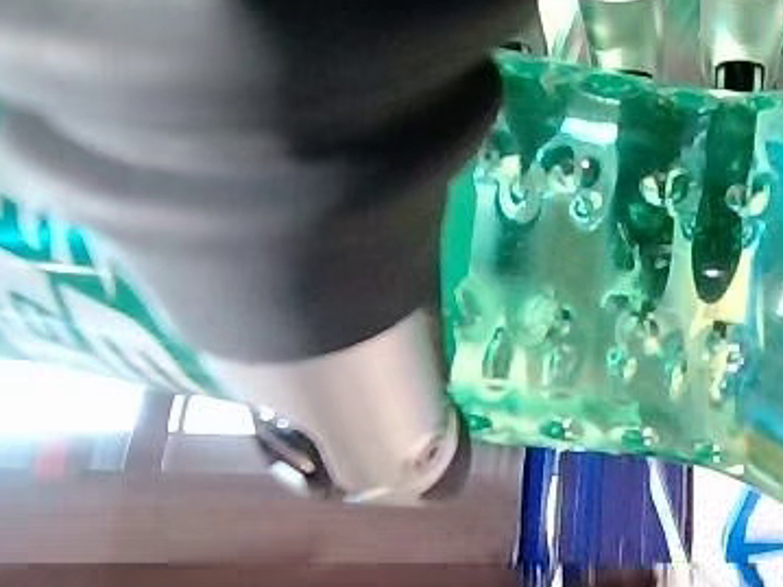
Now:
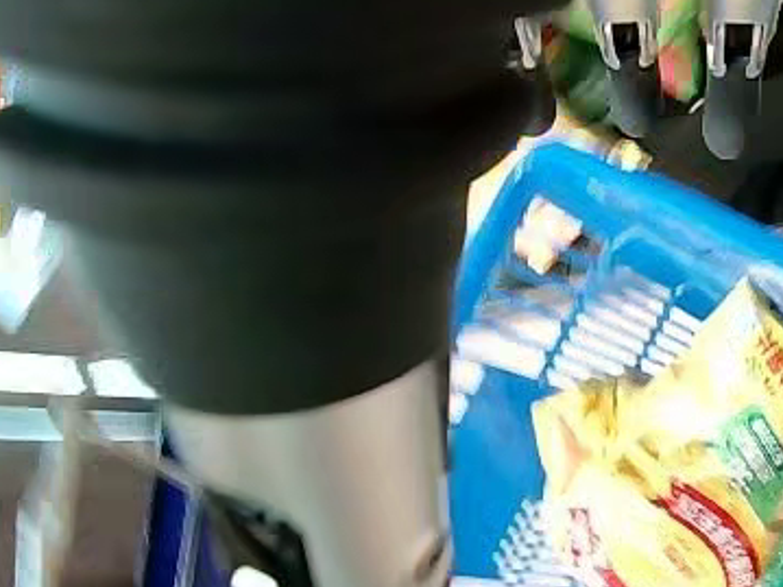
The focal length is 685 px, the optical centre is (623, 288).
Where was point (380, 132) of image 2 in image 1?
on the gripper
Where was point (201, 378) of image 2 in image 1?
on the gripper
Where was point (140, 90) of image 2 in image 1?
on the gripper
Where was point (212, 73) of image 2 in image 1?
on the gripper
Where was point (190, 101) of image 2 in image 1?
on the gripper
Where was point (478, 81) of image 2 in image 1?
on the gripper
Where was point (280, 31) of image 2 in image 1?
on the gripper
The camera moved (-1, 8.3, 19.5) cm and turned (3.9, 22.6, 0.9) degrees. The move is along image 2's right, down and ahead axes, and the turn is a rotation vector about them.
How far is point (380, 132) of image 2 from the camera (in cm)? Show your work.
Same point in image 1: it moves with the camera, so can't triangulate
Estimated depth: about 5.5 cm
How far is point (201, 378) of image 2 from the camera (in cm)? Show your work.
Same point in image 1: it moves with the camera, so can't triangulate
Estimated depth: about 6.5 cm
